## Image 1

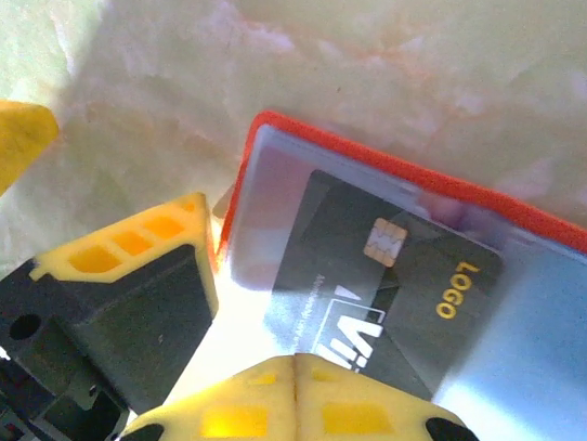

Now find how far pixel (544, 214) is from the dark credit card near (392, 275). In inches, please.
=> 1.6 in
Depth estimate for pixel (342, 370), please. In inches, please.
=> 3.2 in
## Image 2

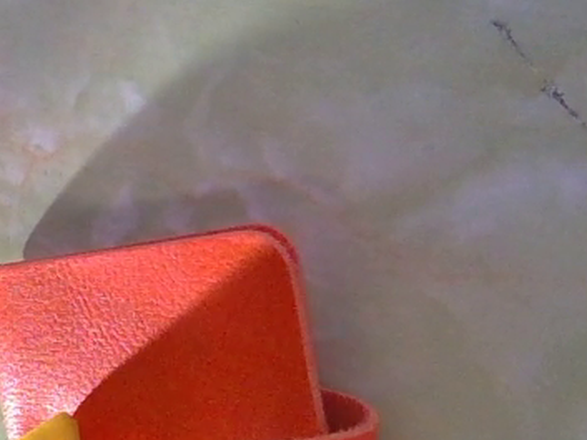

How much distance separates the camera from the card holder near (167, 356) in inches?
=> 4.4 in
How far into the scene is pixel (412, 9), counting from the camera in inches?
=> 4.1 in
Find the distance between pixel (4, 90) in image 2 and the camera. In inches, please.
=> 5.2 in
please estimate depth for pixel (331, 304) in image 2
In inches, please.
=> 4.5 in
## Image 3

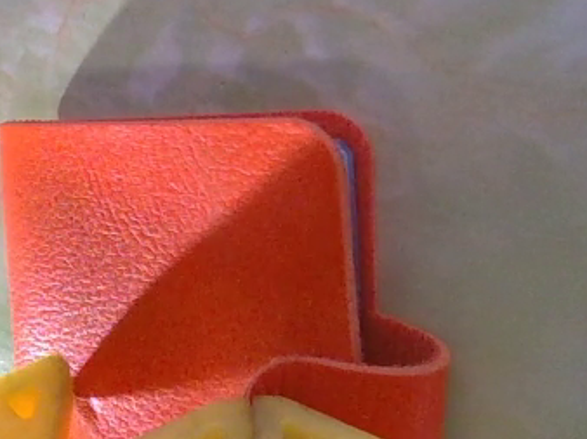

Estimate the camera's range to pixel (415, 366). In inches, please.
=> 3.5 in
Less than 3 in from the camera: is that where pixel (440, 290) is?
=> no
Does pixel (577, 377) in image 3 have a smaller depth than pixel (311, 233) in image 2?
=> yes
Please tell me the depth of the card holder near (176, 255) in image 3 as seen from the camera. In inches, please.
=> 4.0 in
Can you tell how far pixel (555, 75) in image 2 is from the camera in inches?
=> 3.9 in
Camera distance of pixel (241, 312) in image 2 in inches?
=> 4.1 in
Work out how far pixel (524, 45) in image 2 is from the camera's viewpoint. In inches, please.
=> 3.9 in
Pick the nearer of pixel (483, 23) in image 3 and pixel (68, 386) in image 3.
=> pixel (483, 23) in image 3
